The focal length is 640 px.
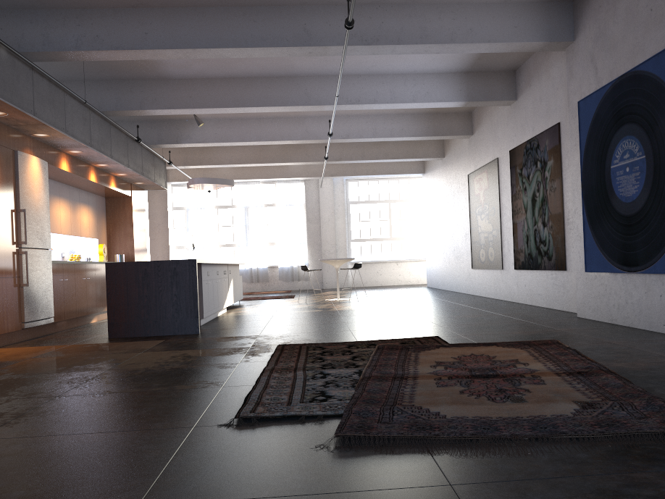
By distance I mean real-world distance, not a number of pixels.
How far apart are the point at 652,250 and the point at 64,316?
8005 mm

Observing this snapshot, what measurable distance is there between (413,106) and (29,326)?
22.5 feet

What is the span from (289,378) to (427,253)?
1548 cm

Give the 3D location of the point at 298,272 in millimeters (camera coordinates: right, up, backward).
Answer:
(-1146, -794, -21940)

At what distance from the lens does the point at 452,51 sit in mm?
8186

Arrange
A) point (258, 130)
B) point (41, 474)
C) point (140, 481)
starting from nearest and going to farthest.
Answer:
point (140, 481), point (41, 474), point (258, 130)

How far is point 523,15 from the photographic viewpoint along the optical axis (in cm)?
796

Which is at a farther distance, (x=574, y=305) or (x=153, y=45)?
(x=574, y=305)

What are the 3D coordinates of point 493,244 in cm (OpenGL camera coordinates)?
(317, 10, -1251)

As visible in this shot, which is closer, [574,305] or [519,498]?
[519,498]

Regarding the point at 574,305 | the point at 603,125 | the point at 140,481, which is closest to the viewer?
the point at 140,481

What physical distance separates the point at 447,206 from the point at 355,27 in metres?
9.23

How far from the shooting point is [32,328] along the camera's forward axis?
8.72 meters

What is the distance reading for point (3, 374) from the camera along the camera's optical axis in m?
5.50

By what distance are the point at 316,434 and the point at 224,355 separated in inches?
123

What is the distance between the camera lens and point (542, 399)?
340 cm

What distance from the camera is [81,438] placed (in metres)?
3.21

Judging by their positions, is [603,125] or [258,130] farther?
[258,130]

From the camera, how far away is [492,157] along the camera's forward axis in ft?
40.7

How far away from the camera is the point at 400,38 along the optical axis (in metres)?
7.89

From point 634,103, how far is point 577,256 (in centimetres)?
223

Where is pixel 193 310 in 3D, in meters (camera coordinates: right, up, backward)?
(-1.77, -0.78, -8.27)

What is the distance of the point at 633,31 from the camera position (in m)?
6.54
